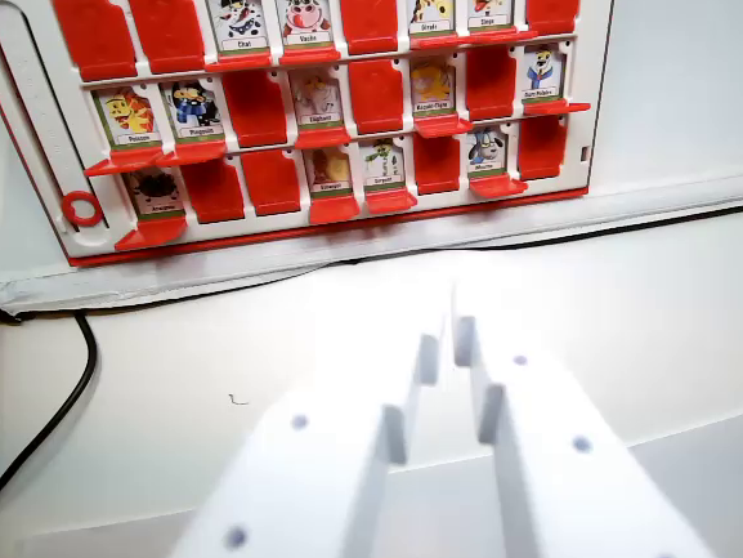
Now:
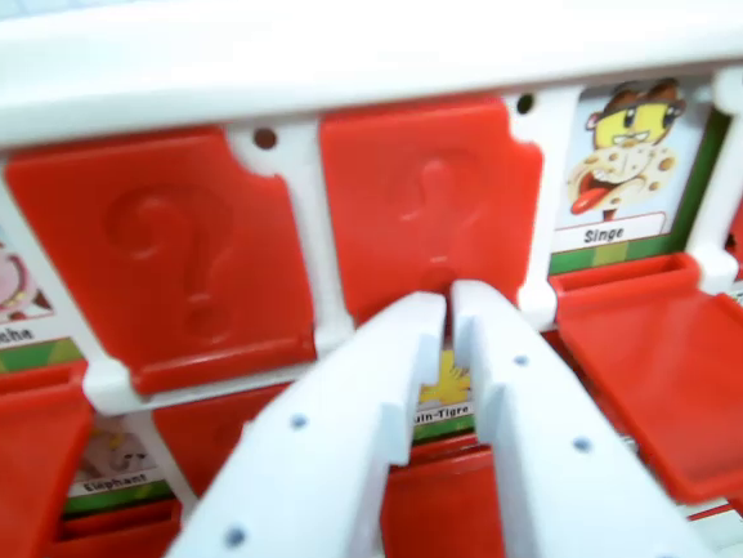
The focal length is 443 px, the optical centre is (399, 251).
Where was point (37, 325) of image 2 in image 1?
[318, 36]
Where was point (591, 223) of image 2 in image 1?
[480, 17]
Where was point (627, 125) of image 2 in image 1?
out of view
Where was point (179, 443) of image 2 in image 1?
[352, 83]
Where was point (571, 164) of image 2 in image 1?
out of view
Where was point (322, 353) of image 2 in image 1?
[398, 47]
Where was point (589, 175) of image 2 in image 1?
out of view
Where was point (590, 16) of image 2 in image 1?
out of view
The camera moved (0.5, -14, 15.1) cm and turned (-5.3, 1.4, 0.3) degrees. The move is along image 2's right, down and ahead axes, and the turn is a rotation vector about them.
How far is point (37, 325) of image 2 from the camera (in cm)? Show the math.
Same point in image 1: (318, 36)
Lens distortion: small
Without the rotation = (318, 36) rotated by (5.3, -1.4, -0.3) degrees = (301, -18)
Shift in y = -18 − 325 = -343 px
Pixels from centre = -18 − 251 = -269 px
Depth = (focal length × move down − pixels from centre × move ahead) / shift = (443 × (-14) − (-269) × 15.1) / (-343) = (-6202 − (-4061.9)) / (-343) = -2140.1 / (-343) = 6.2 cm
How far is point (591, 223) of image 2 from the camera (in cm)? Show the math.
Same point in image 1: (480, 17)
Lens distortion: small
Without the rotation = (480, 17) rotated by (5.3, -1.4, -0.3) degrees = (472, -38)
Shift in y = -38 − 223 = -261 px
Pixels from centre = -38 − 251 = -289 px
Depth = (focal length × move down − pixels from centre × move ahead) / shift = (443 × (-14) − (-289) × 15.1) / (-261) = (-6202 − (-4363.9)) / (-261) = -1838.1 / (-261) = 7.0 cm
